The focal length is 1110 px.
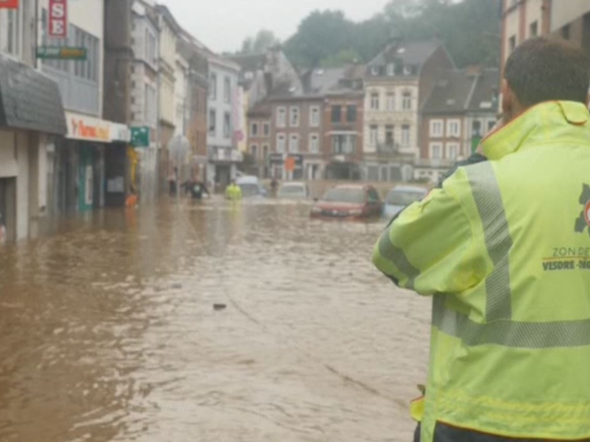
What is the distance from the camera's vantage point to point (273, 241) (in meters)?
24.9

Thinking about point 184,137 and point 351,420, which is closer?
point 351,420

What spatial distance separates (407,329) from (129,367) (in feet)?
11.9

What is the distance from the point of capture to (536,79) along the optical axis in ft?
9.32

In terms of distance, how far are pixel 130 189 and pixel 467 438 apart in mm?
41257

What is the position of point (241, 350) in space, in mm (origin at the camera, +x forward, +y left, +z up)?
(10224, 492, -1193)

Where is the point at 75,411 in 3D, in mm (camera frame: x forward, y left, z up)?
(7699, 1513, -1314)

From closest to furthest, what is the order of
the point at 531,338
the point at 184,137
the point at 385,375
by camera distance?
the point at 531,338, the point at 385,375, the point at 184,137

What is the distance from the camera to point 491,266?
2.65 meters

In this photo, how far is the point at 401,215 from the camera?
2794 mm

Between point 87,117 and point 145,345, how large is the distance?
2401 centimetres

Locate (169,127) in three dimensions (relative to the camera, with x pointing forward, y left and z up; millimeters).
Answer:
(61197, 6871, 5148)

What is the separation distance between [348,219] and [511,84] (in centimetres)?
3248

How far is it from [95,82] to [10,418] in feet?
93.1

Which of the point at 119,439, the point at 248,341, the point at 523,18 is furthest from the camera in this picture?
the point at 523,18

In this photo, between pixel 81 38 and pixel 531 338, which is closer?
pixel 531 338

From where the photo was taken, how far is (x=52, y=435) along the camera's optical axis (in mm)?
7067

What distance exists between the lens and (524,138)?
9.17 feet

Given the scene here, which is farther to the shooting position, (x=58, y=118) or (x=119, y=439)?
(x=58, y=118)

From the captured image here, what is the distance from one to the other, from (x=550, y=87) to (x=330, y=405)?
542 centimetres

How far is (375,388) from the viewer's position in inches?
340

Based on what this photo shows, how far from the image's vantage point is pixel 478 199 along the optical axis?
8.76 ft

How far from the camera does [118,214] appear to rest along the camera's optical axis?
36134 mm
